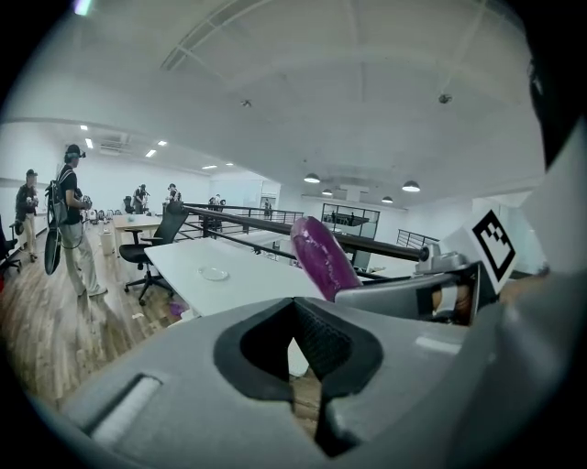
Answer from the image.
Prompt: When you look at this photo, can you tell me which of the two, point (x=175, y=225) or point (x=296, y=348), is positioned farther away from the camera that took it?
Response: point (x=175, y=225)

Prompt: Locate the plate and estimate the distance from the camera (m).
Response: (x=214, y=274), 0.7 m

Prompt: Estimate the camera's range to point (x=356, y=112). (Unit: m) A rough figure will do.
Response: 2.1

